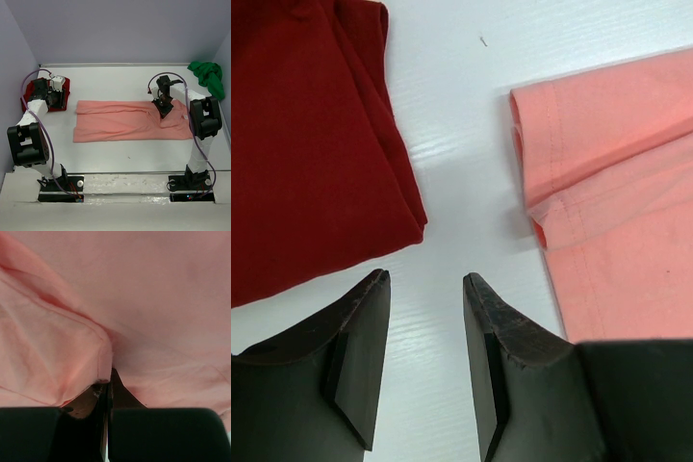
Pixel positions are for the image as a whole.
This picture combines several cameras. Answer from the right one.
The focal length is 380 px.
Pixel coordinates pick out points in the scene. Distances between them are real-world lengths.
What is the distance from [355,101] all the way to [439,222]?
8.5 centimetres

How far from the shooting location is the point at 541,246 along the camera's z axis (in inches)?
9.44

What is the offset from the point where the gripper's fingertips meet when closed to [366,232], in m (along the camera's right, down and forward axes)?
(-0.037, -0.018, 0.047)

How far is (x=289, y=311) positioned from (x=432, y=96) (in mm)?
162

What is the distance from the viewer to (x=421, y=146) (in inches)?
8.98

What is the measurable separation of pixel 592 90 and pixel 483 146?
0.069 m

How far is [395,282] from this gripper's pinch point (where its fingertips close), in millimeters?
95

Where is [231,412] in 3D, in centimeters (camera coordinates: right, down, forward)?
(-2.8, 2.2, 4.4)

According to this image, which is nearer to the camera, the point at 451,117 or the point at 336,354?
the point at 336,354

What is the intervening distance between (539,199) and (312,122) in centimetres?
13.5

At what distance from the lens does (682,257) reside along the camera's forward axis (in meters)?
0.246

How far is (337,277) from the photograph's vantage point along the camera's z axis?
0.771 ft

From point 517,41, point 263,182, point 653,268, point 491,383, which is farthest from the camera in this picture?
point 653,268

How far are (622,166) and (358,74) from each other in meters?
0.156

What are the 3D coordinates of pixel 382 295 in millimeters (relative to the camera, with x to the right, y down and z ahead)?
(-28, 22, 130)

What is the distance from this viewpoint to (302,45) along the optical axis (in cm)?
19.1

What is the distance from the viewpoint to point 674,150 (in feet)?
0.737

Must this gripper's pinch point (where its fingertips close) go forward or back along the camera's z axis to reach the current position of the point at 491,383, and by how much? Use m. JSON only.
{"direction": "back", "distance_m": 0.080}

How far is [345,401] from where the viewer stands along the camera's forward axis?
8.0 centimetres

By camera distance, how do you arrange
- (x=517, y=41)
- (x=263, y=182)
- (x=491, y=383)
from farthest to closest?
(x=517, y=41) → (x=263, y=182) → (x=491, y=383)

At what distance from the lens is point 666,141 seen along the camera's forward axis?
23.1 cm

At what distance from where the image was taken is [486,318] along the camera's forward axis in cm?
9.4

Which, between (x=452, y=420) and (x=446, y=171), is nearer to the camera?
(x=446, y=171)

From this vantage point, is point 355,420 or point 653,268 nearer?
point 355,420

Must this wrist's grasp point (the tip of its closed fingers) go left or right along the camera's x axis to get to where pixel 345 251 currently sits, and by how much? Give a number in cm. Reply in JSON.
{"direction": "left", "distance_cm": 4.8}

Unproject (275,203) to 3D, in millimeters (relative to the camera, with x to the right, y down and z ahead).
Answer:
(-98, -14, 192)

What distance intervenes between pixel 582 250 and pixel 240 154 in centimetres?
20.6
